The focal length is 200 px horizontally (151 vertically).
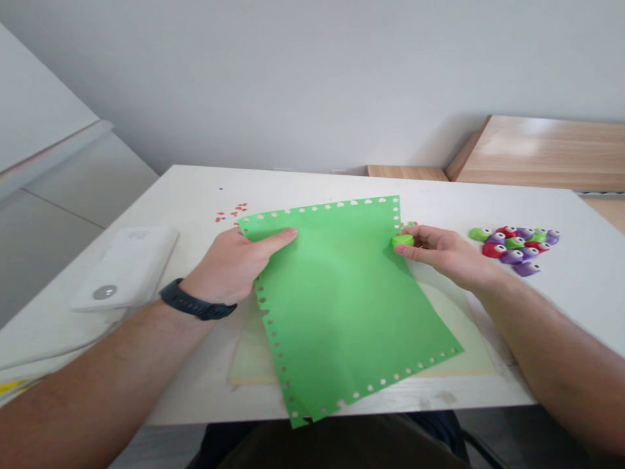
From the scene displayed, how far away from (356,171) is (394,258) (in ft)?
2.72

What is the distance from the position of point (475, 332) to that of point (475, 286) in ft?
0.34

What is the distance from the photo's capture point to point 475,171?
107.5 cm

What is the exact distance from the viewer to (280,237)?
0.25 metres

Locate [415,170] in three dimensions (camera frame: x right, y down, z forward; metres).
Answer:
(0.522, -0.430, 0.935)

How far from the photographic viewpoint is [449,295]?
26.7 cm

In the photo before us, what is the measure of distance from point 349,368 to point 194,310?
0.605ft

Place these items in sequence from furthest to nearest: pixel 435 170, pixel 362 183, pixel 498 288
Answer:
pixel 435 170
pixel 362 183
pixel 498 288

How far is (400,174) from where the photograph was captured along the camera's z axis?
0.93 meters

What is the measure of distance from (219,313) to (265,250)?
89 mm

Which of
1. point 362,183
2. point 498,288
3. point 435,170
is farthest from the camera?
point 435,170

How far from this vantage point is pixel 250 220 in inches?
10.15

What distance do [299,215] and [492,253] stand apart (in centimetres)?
33.2

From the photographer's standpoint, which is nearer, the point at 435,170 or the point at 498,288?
the point at 498,288

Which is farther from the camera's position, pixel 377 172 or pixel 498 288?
pixel 377 172

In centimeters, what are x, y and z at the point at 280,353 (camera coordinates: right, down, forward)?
(-3.4, 17.7, 24.5)

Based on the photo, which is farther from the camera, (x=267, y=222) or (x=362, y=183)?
(x=362, y=183)

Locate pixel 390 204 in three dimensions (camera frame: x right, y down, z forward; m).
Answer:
(0.105, -0.053, 0.257)

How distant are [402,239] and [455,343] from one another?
18.6 centimetres

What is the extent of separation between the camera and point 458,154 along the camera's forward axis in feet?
2.70

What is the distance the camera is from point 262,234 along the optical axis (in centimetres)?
26.6

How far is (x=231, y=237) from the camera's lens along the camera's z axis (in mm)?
245

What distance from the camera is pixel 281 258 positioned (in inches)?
10.63
